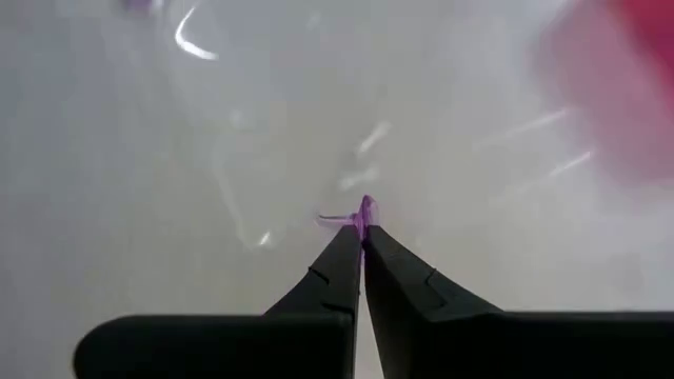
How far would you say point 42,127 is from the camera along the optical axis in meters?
0.211

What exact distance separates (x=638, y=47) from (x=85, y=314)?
0.419 m

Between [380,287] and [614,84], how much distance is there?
27.6 cm

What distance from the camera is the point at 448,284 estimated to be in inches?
2.74

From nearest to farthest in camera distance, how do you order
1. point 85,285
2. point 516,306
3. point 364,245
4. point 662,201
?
point 364,245 < point 85,285 < point 516,306 < point 662,201

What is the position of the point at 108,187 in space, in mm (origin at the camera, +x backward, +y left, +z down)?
(-209, 139, -1)

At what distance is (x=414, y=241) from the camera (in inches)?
8.65

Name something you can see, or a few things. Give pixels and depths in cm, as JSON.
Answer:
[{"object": "purple trinket", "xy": [362, 215], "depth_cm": 21.7}]

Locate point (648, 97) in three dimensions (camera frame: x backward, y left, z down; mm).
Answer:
(-251, -232, -68)

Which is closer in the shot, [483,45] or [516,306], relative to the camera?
[516,306]

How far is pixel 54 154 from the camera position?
0.209 meters

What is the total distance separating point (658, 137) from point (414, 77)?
0.185 metres

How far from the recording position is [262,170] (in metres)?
0.218

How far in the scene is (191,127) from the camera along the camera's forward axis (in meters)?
0.219

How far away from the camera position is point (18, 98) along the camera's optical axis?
213 mm

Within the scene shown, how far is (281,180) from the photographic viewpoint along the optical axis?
218 mm

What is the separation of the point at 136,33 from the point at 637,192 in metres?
0.361
